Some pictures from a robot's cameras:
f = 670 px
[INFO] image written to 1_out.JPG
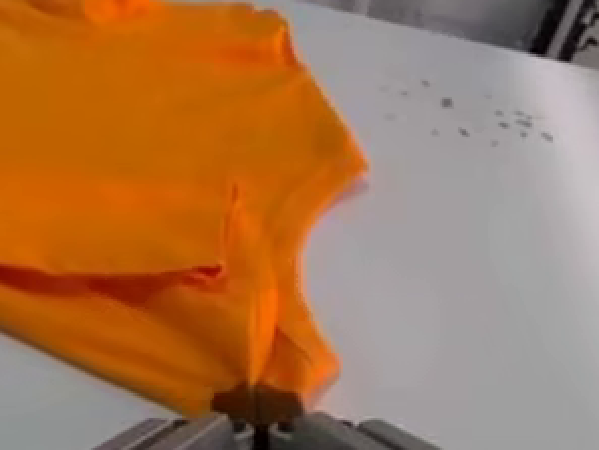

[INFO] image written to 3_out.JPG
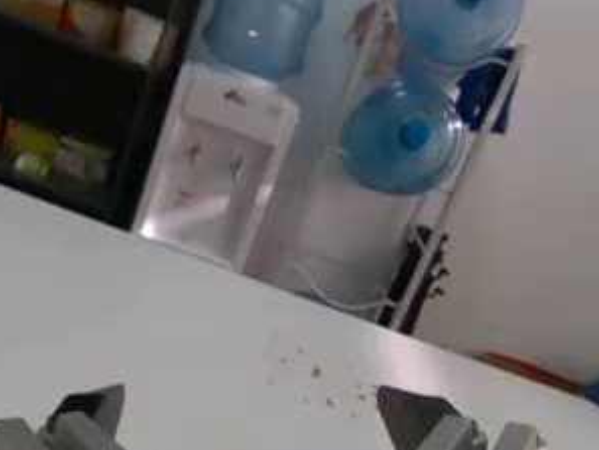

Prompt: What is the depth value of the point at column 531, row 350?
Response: Approximately 85.2 inches

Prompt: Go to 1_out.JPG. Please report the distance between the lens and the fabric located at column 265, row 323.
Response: Approximately 10.5 inches

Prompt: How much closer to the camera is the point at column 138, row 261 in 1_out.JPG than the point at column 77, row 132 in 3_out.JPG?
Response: 63.5 inches

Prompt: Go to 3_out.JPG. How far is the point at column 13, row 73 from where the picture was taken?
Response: Approximately 72.4 inches

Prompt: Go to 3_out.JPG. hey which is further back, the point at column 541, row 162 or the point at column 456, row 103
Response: The point at column 541, row 162

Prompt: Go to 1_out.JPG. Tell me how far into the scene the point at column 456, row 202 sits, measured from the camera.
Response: Approximately 15.2 inches

